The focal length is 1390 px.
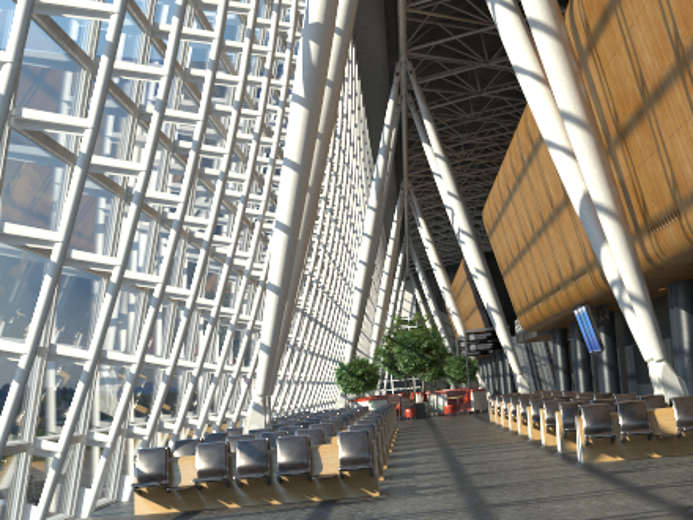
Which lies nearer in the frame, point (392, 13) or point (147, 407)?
point (147, 407)

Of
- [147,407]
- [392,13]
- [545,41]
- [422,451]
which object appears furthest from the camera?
[392,13]

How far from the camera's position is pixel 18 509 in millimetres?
15726

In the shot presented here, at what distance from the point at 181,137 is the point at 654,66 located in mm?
7364

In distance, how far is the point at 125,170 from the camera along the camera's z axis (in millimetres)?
16031

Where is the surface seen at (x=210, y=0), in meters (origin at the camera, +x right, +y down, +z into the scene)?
(-2.11, -3.96, 21.70)

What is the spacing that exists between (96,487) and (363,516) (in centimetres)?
471

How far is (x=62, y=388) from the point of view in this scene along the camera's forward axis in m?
17.1

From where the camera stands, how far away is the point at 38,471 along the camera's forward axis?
16513mm

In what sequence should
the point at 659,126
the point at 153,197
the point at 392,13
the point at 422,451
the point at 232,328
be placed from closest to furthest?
the point at 153,197 < the point at 659,126 < the point at 232,328 < the point at 422,451 < the point at 392,13

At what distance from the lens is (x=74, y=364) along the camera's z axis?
1758 cm

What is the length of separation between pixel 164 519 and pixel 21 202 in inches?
189

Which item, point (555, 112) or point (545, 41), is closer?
point (545, 41)

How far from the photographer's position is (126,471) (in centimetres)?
2204

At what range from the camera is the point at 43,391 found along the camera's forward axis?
16.2 meters

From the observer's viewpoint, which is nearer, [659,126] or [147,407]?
[659,126]

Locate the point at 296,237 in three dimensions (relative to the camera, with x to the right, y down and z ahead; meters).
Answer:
(-0.92, -0.40, 25.57)

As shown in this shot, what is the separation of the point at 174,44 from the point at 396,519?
5.95m

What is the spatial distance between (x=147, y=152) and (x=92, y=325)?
3250 mm

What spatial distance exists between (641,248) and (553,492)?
34.1 ft

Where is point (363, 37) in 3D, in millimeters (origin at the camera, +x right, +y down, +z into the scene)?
(539, -7964, 51193)

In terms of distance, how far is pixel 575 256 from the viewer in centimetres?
3419

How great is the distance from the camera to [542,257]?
4056 cm
